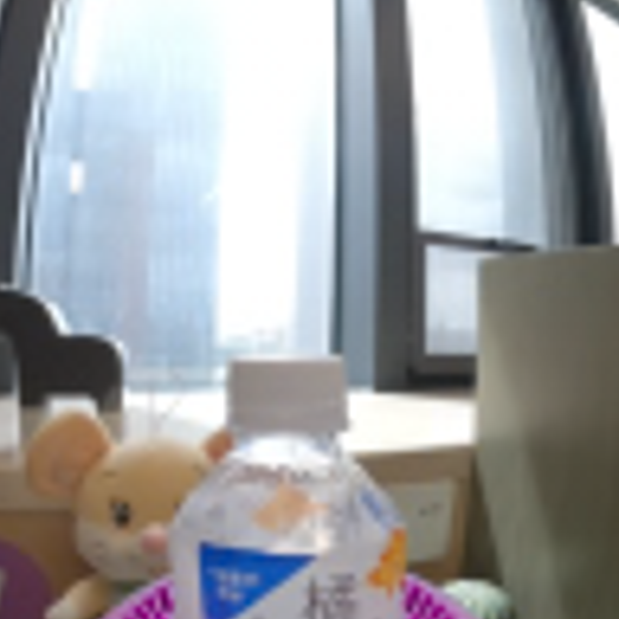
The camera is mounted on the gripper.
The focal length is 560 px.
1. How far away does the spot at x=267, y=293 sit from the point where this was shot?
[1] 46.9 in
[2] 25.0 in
[1]
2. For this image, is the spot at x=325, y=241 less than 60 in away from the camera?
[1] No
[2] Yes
[2]
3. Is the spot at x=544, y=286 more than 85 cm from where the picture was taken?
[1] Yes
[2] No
[2]
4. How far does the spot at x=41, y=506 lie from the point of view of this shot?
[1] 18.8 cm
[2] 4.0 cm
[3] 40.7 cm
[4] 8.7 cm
[3]
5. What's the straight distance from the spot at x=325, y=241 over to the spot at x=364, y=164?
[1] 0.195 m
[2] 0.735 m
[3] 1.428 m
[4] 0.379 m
[1]
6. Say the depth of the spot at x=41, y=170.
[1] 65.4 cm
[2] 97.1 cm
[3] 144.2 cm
[2]
